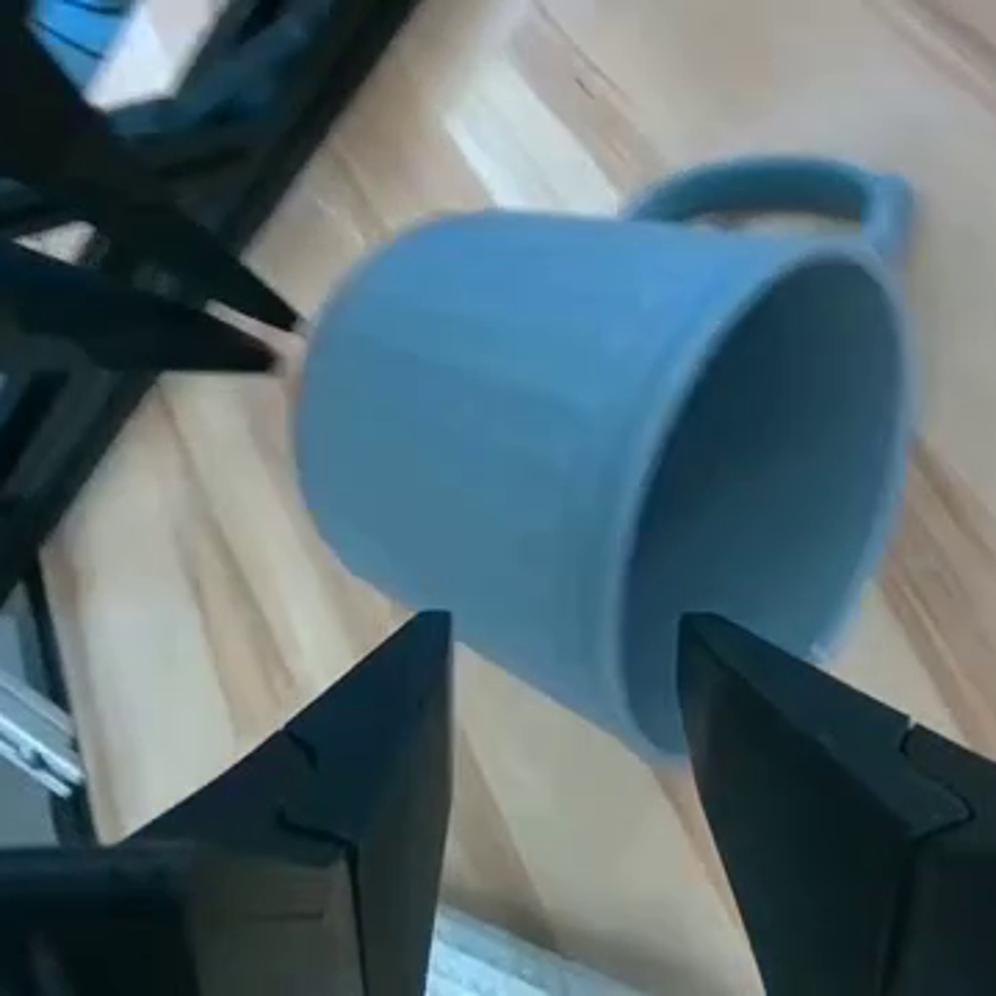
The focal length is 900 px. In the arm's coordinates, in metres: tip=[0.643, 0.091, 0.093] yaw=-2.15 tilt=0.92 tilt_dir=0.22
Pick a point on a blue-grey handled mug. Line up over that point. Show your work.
Blue-grey handled mug: at (607, 388)
Spot straight below the gripper: (606, 648)
Gap right in the picture ≈ 0.003 m
Gap up in the picture ≈ 0.032 m
Picture right, in the arm's axes = (cos(yaw), sin(yaw)) = (cos(-2.15), sin(-2.15)) = (-0.547, -0.837)
Picture up, in the arm's axes = (-sin(yaw), cos(yaw)) = (0.837, -0.547)
Move = gap right × picture right + gap up × picture up = 0.003 × (-0.547, -0.837) + 0.032 × (0.837, -0.547) = (0.025, -0.020) m
Target = tip + move = (0.643, 0.091) + (0.025, -0.020) = (0.668, 0.071) m
Distance to move = √(0.025² + (-0.020)²) = 0.032 m
Lined up to begin with (within 0.02 m)? 0.032 ≥ 0.02, so no
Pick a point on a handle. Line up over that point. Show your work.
Handle: at (812, 183)
Spot straight below the gripper: (606, 648)
Gap right in the picture ≈ 0.000 m
Gap up in the picture ≈ 0.098 m
Picture right, in the arm's axes = (cos(yaw), sin(yaw)) = (cos(-2.15), sin(-2.15)) = (-0.547, -0.837)
Picture up, in the arm's axes = (-sin(yaw), cos(yaw)) = (0.837, -0.547)
Move = gap right × picture right + gap up × picture up = 0.000 × (-0.547, -0.837) + 0.098 × (0.837, -0.547) = (0.082, -0.054) m
Target = tip + move = (0.643, 0.091) + (0.082, -0.054) = (0.725, 0.037) m
Distance to move = √(0.082² + (-0.054)²) = 0.098 m
Lined up to begin with (within 0.02 m)? 0.098 ≥ 0.02, so no
